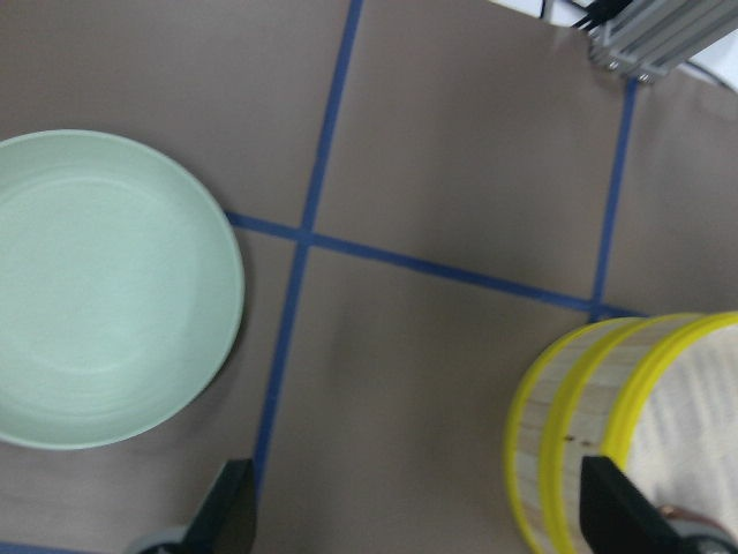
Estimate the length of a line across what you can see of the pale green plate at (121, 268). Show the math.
Physical size ≈ 19.1 cm
Edge pixels: (122, 139), (122, 439)
Apparent size = 439 − 139 = 300 px
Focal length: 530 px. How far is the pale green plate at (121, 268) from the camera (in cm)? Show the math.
Distance = focal length × physical size ÷ apparent size = 530 × 19.1 ÷ 300 = 33.7 cm
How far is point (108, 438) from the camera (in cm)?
33.0
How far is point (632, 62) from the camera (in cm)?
44.3
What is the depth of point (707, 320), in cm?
32.6
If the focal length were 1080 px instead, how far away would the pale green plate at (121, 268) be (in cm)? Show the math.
Distance = focal length × physical size ÷ apparent size = 1080 × 19.1 ÷ 300 = 68.8 cm
